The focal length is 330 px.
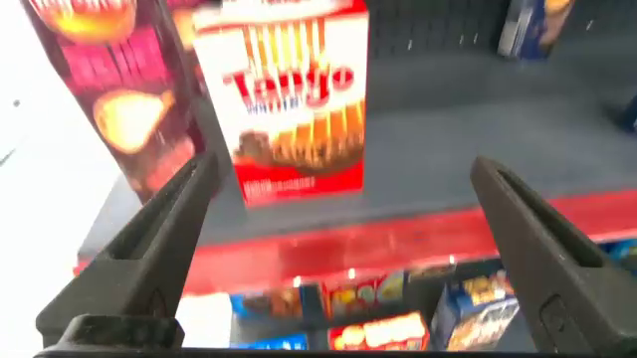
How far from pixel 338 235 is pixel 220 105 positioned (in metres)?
0.12

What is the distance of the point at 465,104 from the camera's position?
0.36 m

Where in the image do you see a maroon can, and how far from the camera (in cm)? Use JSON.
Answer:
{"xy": [109, 89], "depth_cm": 18.7}

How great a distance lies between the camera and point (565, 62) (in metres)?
0.43

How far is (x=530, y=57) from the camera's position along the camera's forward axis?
0.43 m

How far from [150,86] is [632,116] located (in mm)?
421

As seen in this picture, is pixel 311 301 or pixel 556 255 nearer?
pixel 556 255

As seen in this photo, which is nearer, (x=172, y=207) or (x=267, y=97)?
(x=172, y=207)

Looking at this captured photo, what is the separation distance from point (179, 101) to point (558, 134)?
0.34 meters

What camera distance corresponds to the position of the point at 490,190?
0.11 m

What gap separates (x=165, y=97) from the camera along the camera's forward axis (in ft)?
0.66

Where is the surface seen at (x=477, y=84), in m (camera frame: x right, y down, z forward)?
(0.194, -0.122, 0.395)

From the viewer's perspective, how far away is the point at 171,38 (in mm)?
186

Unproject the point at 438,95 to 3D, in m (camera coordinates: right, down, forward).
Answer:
(0.140, -0.102, 0.376)

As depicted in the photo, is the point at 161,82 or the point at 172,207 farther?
the point at 161,82

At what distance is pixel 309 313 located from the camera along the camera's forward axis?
589mm

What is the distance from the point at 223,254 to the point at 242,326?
0.40m

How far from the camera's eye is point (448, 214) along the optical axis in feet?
0.80
